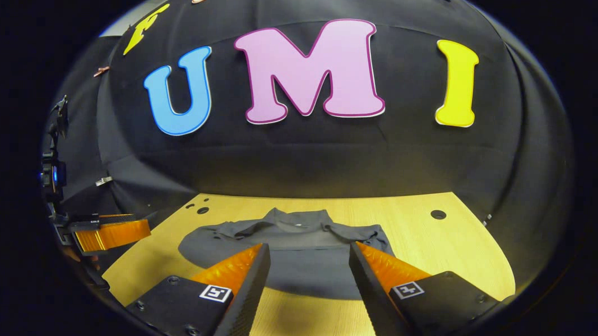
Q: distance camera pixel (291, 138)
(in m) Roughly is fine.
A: 0.49 meters.
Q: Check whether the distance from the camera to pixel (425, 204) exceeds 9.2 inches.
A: Yes.
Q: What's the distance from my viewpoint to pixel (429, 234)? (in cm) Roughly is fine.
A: 37 centimeters.
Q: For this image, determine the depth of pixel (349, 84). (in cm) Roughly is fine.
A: 37 centimeters.
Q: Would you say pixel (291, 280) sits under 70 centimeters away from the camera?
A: Yes.
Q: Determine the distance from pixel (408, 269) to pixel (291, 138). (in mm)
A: 447 millimeters.
